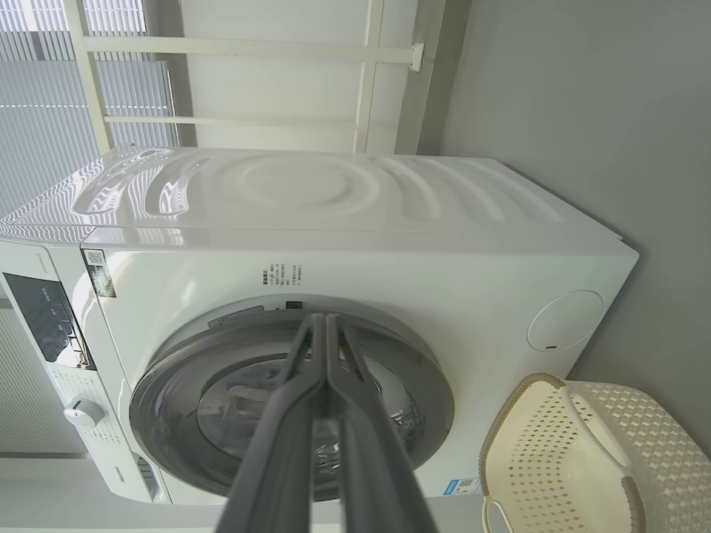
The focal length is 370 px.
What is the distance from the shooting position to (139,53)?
3.025ft

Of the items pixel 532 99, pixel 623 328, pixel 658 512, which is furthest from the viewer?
pixel 532 99

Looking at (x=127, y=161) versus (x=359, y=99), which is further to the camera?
(x=359, y=99)

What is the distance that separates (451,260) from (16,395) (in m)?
2.12

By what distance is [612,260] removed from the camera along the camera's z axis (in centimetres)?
45.8

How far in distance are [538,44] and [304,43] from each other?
0.58m

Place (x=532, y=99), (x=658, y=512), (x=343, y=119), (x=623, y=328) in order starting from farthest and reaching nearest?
(x=343, y=119)
(x=532, y=99)
(x=623, y=328)
(x=658, y=512)

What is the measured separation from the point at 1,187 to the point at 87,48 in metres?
0.61

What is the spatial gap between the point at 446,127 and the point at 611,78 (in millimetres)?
541

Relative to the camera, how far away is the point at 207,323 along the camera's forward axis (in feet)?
1.34

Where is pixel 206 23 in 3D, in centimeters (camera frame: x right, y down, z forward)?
(-41.0, -67.4, 93.5)

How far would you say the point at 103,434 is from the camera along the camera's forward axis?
524 millimetres

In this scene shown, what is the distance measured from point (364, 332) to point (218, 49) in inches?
35.87

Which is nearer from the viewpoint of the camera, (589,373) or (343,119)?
(589,373)

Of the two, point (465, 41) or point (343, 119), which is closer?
point (465, 41)

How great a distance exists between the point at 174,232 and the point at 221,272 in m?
0.07

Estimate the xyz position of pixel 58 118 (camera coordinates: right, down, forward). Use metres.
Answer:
(-0.901, -0.453, 0.978)

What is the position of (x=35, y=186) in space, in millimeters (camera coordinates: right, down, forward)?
(-1061, -269, 1062)

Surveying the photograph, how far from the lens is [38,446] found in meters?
1.68

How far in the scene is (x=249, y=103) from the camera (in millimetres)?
1034

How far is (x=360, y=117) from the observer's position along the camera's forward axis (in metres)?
1.06

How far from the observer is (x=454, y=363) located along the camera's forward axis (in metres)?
0.52

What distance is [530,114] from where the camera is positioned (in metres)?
0.70
